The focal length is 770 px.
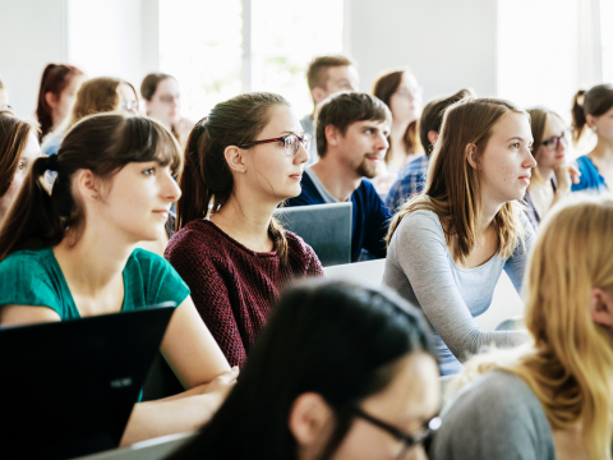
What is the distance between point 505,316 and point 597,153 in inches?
94.8

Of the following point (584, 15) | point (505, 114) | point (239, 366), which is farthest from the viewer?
point (584, 15)

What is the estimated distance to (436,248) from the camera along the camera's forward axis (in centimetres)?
206

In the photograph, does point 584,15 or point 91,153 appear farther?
point 584,15

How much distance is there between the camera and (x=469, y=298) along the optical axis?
7.16 feet

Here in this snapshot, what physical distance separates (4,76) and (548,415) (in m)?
6.11

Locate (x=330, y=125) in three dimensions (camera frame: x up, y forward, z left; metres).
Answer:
(0.45, 3.33, -0.10)

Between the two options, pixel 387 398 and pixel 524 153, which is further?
pixel 524 153

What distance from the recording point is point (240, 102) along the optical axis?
2166 millimetres

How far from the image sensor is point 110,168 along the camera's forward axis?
5.10 feet

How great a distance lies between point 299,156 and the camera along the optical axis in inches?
85.7

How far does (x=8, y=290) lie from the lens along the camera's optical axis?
1438mm

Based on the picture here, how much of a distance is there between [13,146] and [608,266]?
1.66 metres

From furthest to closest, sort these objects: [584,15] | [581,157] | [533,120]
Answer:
[584,15], [581,157], [533,120]

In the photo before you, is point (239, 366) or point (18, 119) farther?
point (18, 119)

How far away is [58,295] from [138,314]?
1.68 ft

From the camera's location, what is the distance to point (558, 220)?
1.25 meters

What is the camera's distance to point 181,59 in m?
6.90

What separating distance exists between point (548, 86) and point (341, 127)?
3.32 meters

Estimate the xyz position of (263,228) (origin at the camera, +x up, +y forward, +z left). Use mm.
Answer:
(5, 2120, 118)

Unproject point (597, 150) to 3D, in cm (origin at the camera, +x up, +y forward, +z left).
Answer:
(45, 442, -163)

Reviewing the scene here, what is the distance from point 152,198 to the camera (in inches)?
62.3

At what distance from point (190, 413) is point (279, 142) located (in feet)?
3.02
